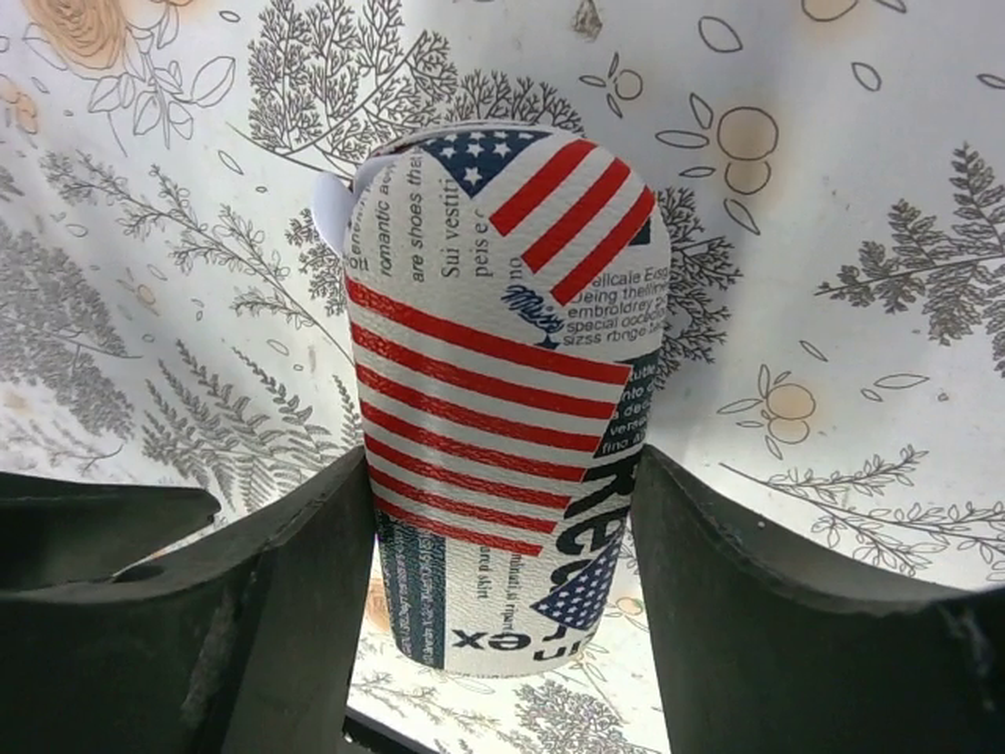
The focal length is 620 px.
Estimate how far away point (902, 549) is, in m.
0.147
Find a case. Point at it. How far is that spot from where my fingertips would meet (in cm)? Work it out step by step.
Where the fingertips would meet: at (501, 463), depth: about 14.9 cm
Case: at (503, 362), depth: about 10.6 cm
Ahead = object depth - fingertip depth = 10.6 - 14.9 = -4.3 cm
Right of the fingertips: about 0.1 cm
Down from the fingertips: about -2.3 cm
Total distance = sqrt(ahead^2 + right^2 + down^2) = sqrt((-4.3)^2 + 0.1^2 + (-2.3)^2) = 4.9 cm
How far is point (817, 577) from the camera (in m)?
0.071
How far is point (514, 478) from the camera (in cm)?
12.1
